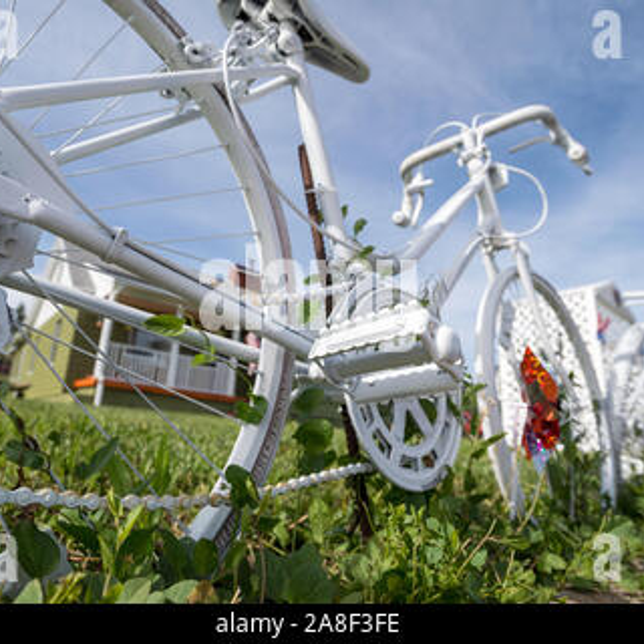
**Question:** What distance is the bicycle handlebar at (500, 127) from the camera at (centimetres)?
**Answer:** 117.1 centimetres

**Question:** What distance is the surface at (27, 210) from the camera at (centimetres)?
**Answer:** 48.2 centimetres

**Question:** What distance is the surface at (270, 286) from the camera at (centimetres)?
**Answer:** 74.0 centimetres

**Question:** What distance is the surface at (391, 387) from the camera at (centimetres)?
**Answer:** 69.1 centimetres

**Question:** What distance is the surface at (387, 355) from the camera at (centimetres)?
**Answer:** 62.5 centimetres

